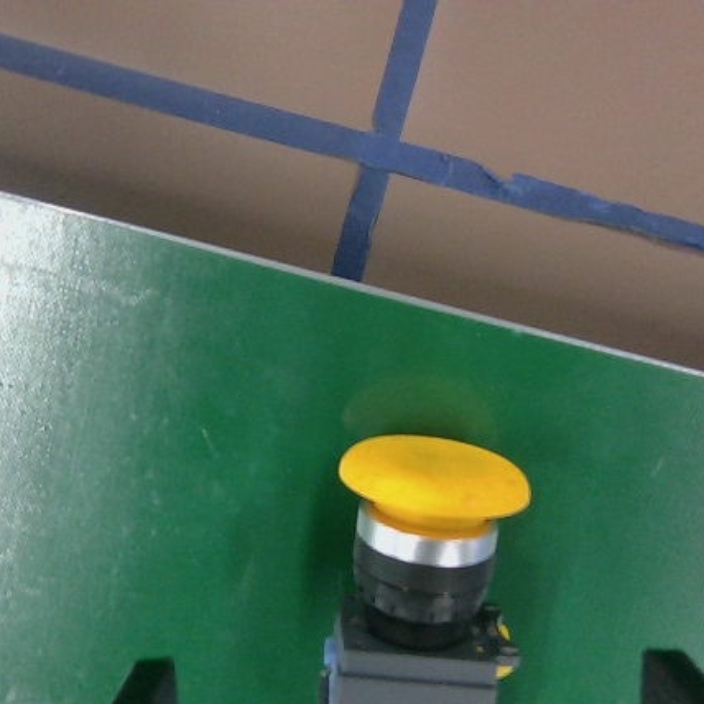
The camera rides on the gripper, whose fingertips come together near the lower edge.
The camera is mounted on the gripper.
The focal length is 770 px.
Calculate the gripper-frame translation, excluding approach, that aligns the gripper with the yellow-capped button. Answer in cm.

0.6 centimeters right, 4.0 centimeters up

